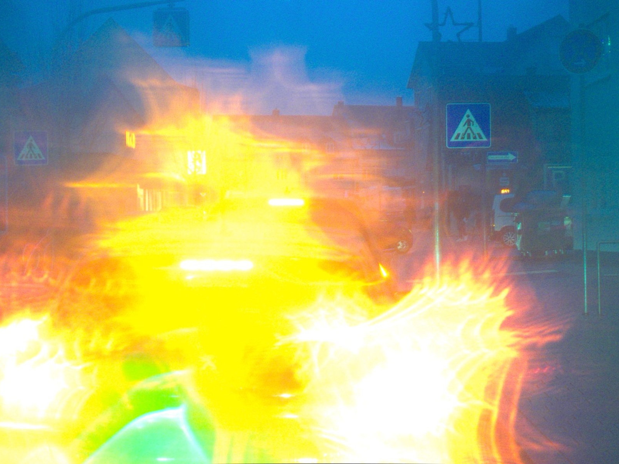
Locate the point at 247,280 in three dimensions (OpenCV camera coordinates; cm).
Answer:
(-22, 17, 470)

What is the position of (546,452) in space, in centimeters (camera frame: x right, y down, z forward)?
(145, 134, 812)

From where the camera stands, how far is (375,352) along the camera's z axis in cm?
448

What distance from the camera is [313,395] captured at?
429cm

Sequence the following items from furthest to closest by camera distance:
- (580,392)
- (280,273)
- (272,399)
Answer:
1. (580,392)
2. (280,273)
3. (272,399)

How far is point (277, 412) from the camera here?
4232mm

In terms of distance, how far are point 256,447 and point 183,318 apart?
0.58 m

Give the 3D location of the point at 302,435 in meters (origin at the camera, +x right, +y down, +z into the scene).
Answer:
(-0.02, 0.65, 4.26)

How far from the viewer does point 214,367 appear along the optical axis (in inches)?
169

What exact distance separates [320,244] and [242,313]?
0.67m

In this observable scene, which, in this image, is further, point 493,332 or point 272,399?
point 493,332

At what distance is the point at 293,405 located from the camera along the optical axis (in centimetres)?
424

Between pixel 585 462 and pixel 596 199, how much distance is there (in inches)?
829

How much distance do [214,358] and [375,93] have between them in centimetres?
1834

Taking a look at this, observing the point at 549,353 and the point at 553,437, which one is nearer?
the point at 553,437

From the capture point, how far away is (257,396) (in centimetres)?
420

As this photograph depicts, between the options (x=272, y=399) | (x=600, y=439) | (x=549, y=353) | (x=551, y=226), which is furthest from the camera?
(x=551, y=226)

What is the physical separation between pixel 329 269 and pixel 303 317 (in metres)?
0.36

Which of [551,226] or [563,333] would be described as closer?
[563,333]

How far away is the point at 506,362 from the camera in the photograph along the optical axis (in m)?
12.6

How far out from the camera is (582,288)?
2139cm

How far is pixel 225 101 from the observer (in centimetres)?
5266

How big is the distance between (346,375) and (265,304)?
1.44ft
